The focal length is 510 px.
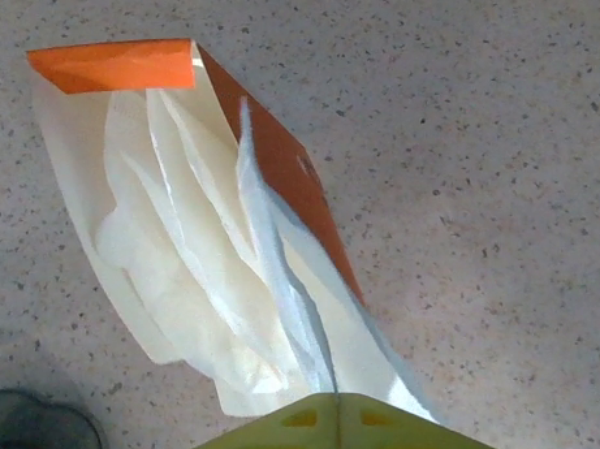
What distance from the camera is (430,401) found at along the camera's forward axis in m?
0.240

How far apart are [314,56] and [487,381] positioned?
19.4 centimetres

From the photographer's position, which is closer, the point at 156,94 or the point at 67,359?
the point at 156,94

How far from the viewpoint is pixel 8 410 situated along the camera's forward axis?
0.246 m

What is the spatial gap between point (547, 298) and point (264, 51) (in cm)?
20.0

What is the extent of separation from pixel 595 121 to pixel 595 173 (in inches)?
1.15

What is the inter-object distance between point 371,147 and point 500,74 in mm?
82

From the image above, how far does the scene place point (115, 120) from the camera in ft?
0.506

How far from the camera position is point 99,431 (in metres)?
0.251

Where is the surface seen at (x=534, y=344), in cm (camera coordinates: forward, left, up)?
(24.1, -11.5, -5.9)

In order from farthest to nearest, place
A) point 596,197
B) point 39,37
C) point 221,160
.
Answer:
point 39,37, point 596,197, point 221,160

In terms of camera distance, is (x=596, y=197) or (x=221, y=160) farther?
(x=596, y=197)

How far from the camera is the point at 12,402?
9.71 inches

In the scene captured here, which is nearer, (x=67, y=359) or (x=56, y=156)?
(x=56, y=156)

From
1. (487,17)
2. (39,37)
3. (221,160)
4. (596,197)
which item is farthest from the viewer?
(39,37)

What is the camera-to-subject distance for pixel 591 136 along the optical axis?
260 millimetres

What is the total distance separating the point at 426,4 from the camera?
11.21 inches

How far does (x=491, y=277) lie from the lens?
0.250 m

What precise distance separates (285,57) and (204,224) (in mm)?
169

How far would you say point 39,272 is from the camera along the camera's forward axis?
272mm

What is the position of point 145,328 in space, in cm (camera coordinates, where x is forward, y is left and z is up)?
(16.7, 5.0, -3.4)

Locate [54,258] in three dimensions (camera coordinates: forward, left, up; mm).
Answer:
(273, 128, -18)

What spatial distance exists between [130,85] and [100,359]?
16.1cm
